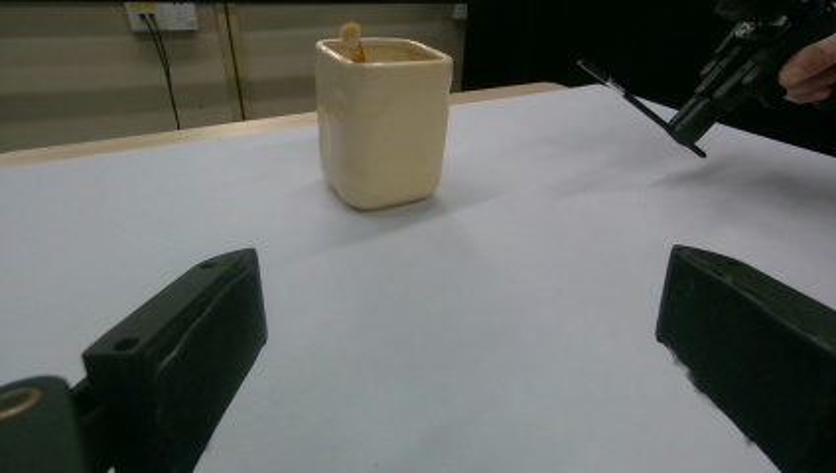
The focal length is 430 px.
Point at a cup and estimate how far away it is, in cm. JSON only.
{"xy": [385, 93], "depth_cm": 27.6}
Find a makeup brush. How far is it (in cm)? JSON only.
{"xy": [349, 32], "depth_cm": 24.8}
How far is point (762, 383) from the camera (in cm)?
6.9
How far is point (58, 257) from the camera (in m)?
0.262
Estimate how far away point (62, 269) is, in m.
0.253
